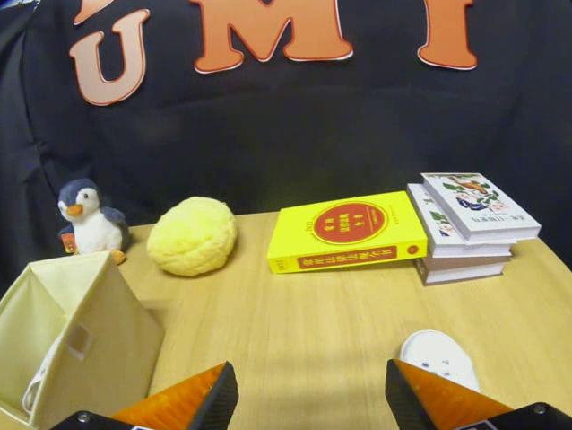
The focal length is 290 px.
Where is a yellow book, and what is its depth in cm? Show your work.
Position in the image: (345, 232)
Endpoints: (269, 242), (421, 222)
Size in pixels = sqrt((421 - 269)^2 + (242 - 222)^2) = 153 px
True size ≈ 26.7 cm
Distance = focal length * true size / size in pixels = 290 * 26.7 / 153 = 50.6 cm
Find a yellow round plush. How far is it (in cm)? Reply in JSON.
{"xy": [193, 236], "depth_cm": 46.5}
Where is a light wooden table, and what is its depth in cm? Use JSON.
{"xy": [307, 317], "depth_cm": 41.6}
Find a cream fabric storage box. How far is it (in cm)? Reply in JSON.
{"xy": [70, 344], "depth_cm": 19.6}
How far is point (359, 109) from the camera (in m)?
0.61
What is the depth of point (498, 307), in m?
0.39
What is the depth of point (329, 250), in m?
0.47
